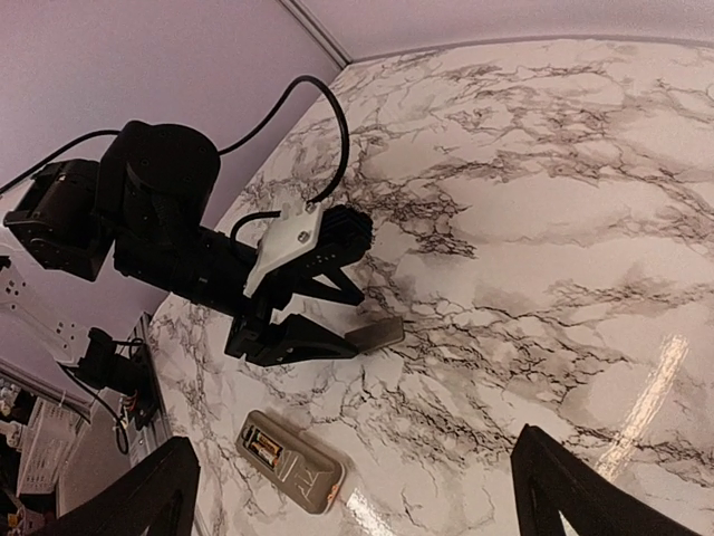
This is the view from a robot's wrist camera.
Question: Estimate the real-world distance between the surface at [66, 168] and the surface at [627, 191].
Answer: About 16.8 inches

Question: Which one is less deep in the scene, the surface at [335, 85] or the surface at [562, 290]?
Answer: The surface at [562, 290]

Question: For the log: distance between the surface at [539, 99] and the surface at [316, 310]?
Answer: About 13.0 inches

